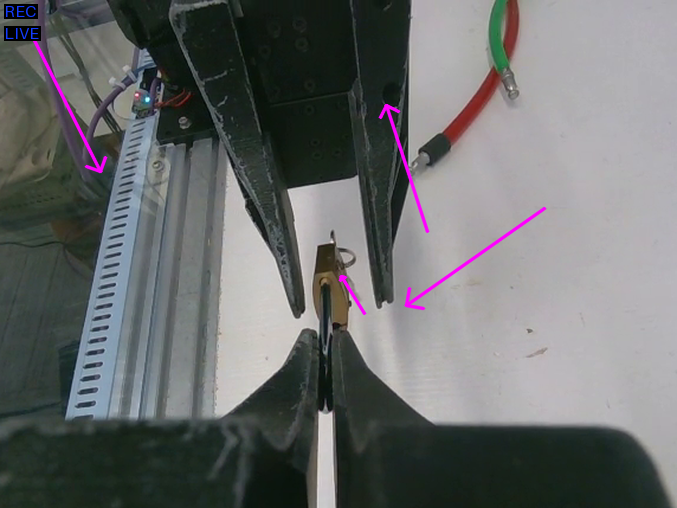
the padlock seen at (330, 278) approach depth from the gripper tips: 3.3 centimetres.
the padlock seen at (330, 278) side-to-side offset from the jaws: Right: 0.1 centimetres.
